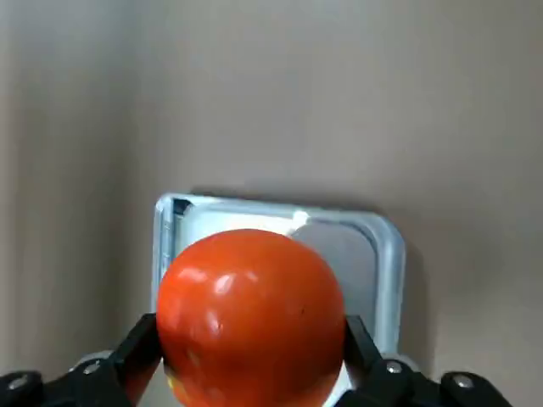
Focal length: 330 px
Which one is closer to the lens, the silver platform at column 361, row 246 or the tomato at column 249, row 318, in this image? The tomato.
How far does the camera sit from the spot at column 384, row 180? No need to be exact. ~20cm.
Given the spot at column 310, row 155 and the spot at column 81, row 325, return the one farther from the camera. The spot at column 81, row 325.
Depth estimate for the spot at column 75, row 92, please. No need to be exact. ~40cm.
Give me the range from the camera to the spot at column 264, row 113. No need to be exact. ~25cm.
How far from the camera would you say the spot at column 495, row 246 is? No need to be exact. ~17cm.
